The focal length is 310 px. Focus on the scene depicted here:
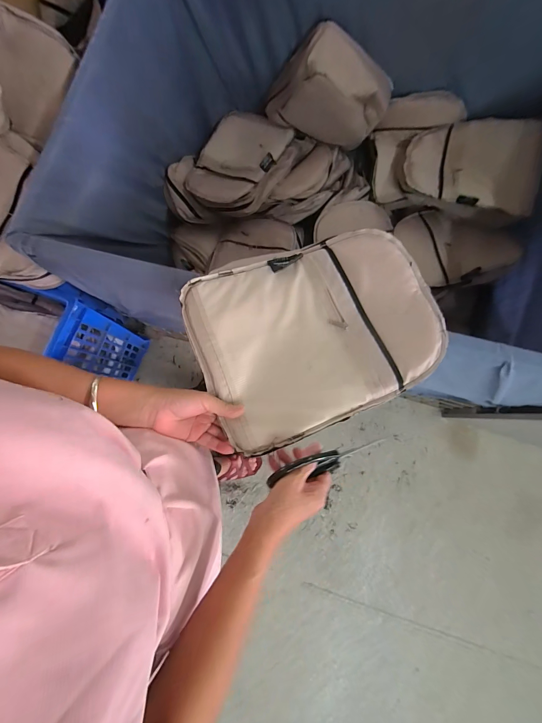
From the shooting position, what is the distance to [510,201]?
0.902 meters

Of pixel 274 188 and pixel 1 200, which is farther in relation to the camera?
pixel 274 188

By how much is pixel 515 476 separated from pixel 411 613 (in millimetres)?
617

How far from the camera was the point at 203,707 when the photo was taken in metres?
0.285

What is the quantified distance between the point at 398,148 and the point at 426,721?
187.4cm

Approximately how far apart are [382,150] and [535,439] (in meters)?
1.149

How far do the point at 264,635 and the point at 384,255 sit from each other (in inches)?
51.14

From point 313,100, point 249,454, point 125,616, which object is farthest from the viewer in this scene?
point 313,100

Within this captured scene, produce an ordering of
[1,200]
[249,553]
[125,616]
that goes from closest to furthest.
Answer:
1. [125,616]
2. [249,553]
3. [1,200]

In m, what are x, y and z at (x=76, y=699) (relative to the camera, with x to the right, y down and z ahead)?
(-0.102, 0.177, 0.163)

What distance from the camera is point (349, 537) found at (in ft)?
3.746

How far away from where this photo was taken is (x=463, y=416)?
1063 millimetres

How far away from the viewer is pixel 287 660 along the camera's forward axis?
42.14 inches

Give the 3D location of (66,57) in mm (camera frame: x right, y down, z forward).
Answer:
(-463, -689, 704)

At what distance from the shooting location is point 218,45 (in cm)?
91.6

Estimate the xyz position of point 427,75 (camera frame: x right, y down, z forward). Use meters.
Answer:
(0.441, -0.806, 0.874)

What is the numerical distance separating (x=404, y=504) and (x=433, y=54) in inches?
54.31

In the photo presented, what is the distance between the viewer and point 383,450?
1.194 metres

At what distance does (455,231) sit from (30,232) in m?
1.169

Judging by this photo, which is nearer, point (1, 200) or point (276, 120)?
point (1, 200)

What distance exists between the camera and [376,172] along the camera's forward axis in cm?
103.0

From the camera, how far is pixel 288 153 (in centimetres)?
102.5

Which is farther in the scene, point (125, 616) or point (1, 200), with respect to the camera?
point (1, 200)
